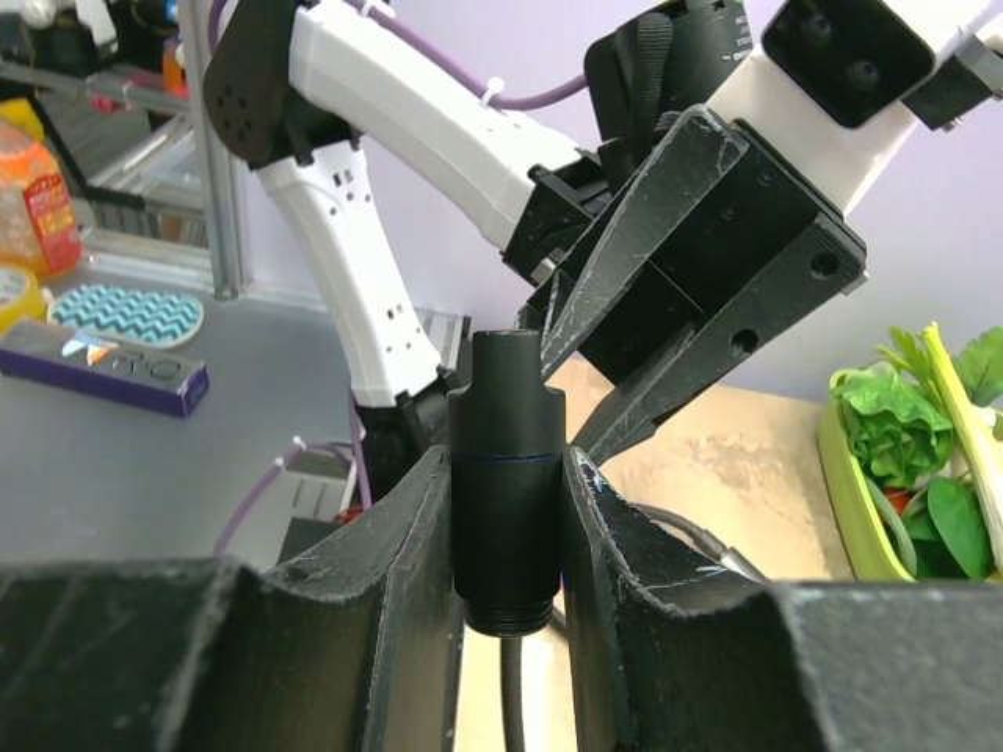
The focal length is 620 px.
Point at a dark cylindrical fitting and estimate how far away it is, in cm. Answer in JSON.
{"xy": [506, 419], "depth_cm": 12.2}
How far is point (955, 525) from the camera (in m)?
0.580
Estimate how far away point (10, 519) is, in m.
0.504
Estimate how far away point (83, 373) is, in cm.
58.6
